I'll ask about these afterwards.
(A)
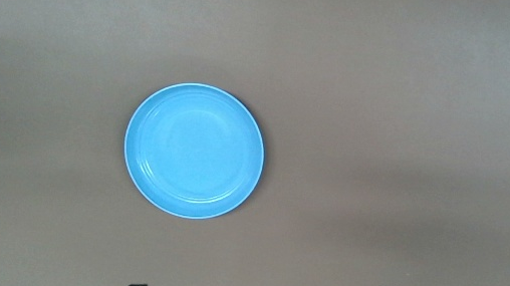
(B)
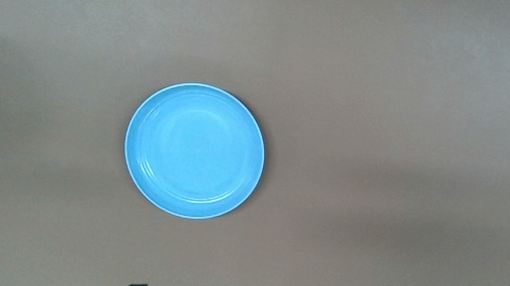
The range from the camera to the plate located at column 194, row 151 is 565 mm.
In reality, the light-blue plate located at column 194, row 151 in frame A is 200 mm wide.
